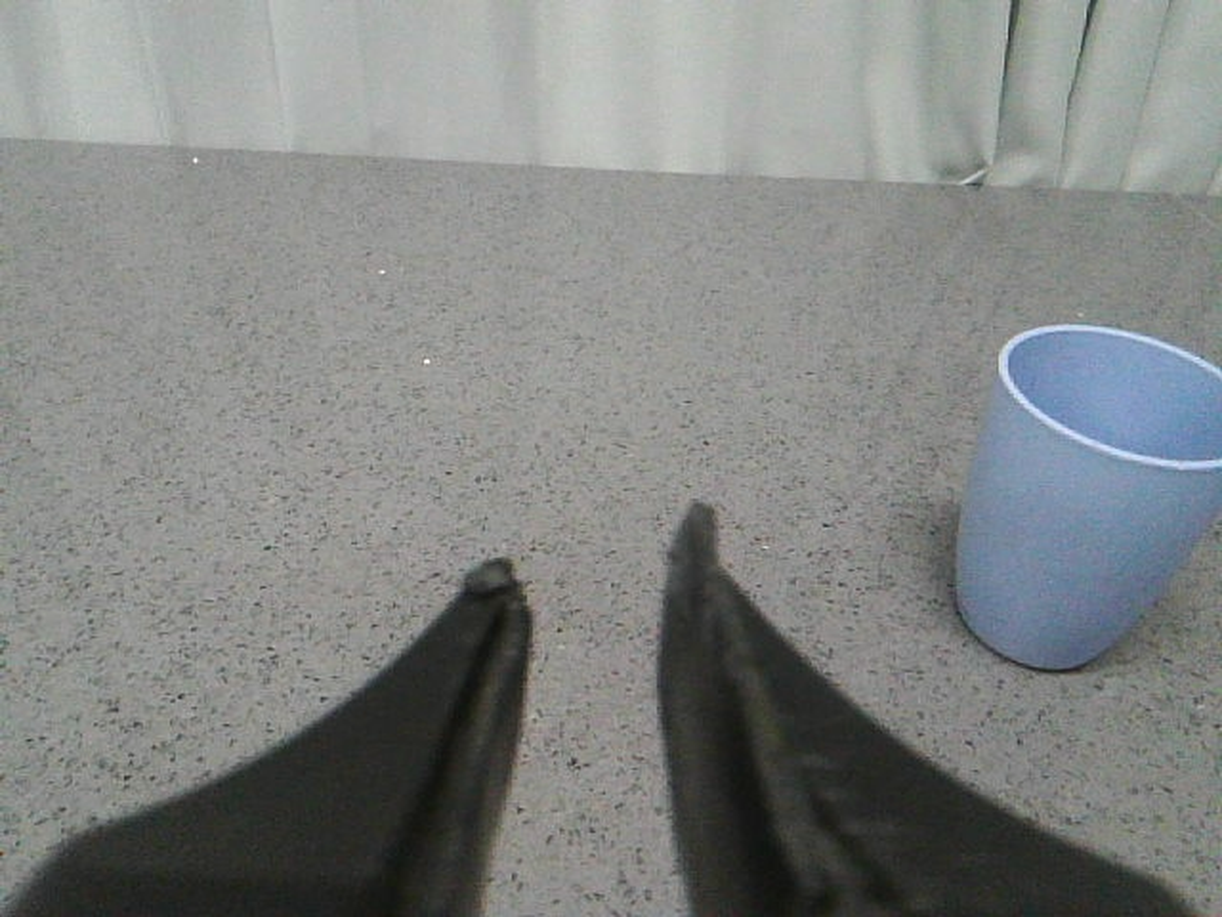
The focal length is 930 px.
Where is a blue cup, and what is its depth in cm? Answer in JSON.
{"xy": [1093, 497], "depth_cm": 28.4}
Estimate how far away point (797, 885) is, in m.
0.066
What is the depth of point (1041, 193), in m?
0.720
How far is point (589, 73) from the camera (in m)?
0.684
